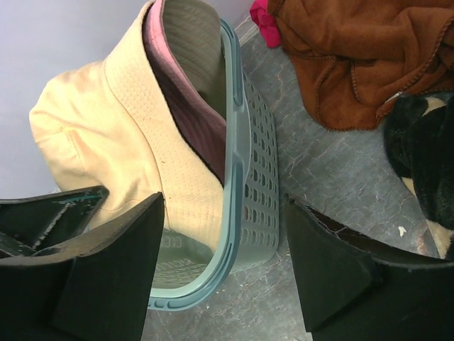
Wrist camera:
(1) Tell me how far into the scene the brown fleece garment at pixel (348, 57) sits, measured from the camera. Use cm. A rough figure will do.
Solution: approx. 35 cm
